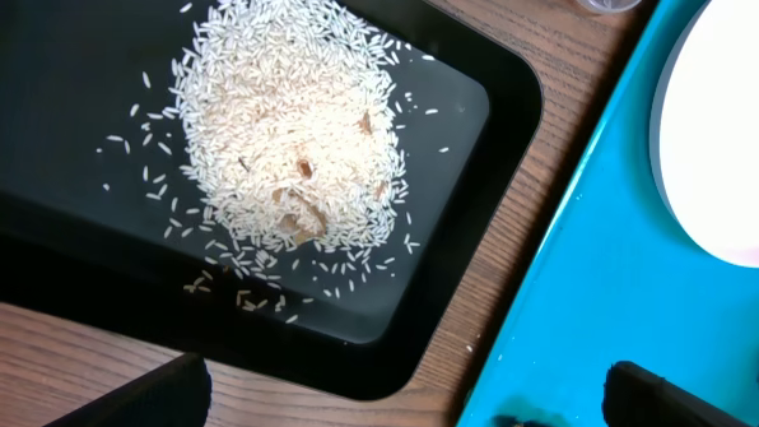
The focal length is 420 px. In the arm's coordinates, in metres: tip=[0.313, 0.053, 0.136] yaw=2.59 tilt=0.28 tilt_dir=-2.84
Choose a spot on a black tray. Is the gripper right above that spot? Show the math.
Black tray: pixel (97, 273)
Where the gripper would land: (360, 229)
Offset right in the image ~ -0.133 m
Offset up in the image ~ -0.017 m
Image right, in the arm's axes = (cos(yaw), sin(yaw)) = (cos(2.59), sin(2.59)) = (-0.852, 0.524)
Image up, in the arm's axes = (-sin(yaw), cos(yaw)) = (-0.524, -0.852)
Move = offset right * image right + offset up * image up = -0.133 * (-0.852, 0.524) + (-0.017) * (-0.524, -0.852) = (0.122, -0.055) m
New position = tip + move = (0.313, 0.053) + (0.122, -0.055) = (0.435, -0.002) m
Distance to move = sqrt(0.122**2 + (-0.055)**2) = 0.134 m
Lined up (within 0.02 m)? 0.134 >= 0.02, so no
